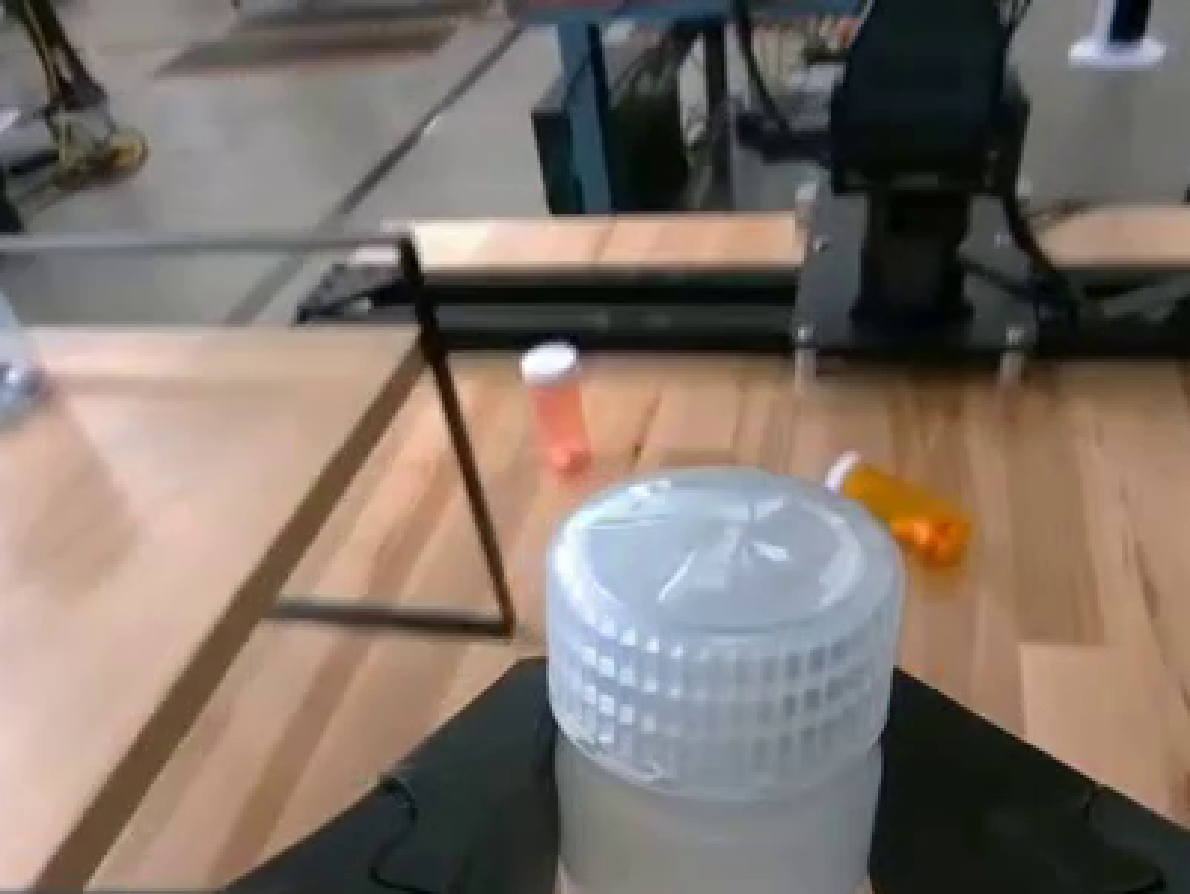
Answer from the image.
[request] Teleop here, how wide is the cap located at [725, 583] so I can set the jaws?
[reply] roughly 3.1 centimeters
[request] Nearer to camera: the cap located at [725, 583], or the pink medicine bottle located at [553, 375]?
[reply] It's the cap.
